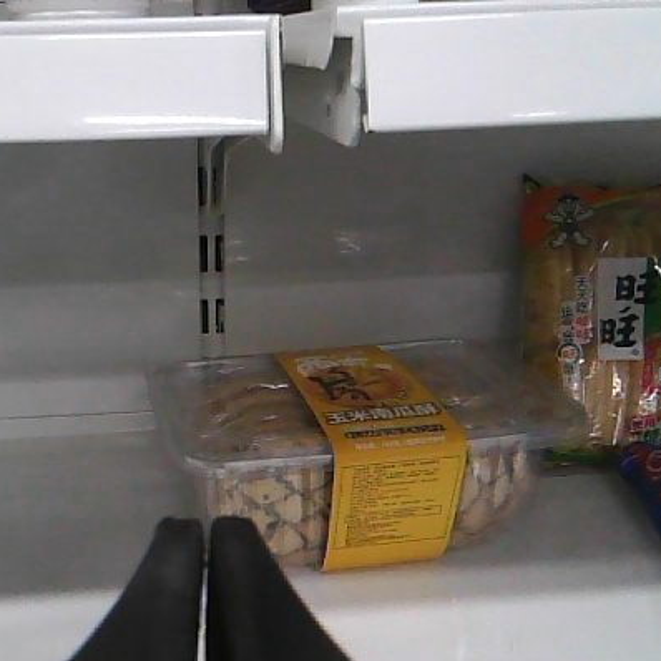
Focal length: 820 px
Counting only the direction the gripper points, the yellow label located at (x=397, y=444) is ahead of the jaw tips by 29.3cm.
The yellow label located at (x=397, y=444) is positioned to the gripper's right.
